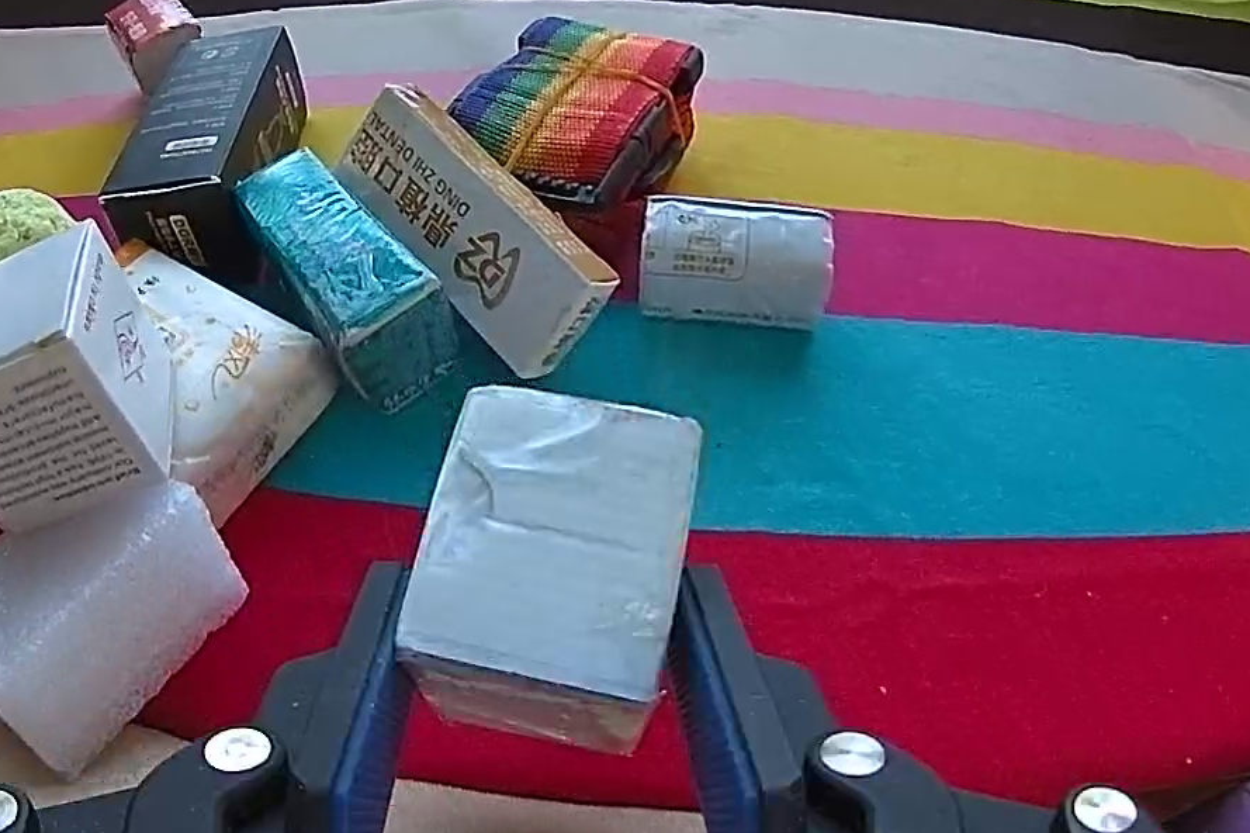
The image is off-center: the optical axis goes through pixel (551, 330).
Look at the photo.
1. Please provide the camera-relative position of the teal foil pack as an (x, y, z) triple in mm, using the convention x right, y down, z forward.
(-35, -11, 187)
